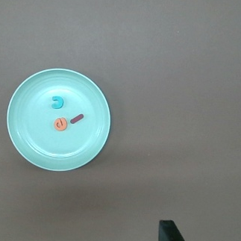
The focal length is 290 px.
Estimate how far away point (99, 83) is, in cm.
57.0
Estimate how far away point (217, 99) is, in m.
0.574
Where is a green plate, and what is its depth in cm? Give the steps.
Location: (30, 148)
Edge pixels: (7, 120), (110, 120)
Span in pixels = 110 - 7 = 103 px
Actual span ~ 19.9 cm
Depth = focal length * actual span / span in pixels = 290 * 19.9 / 103 = 56.0 cm
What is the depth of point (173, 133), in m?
0.581
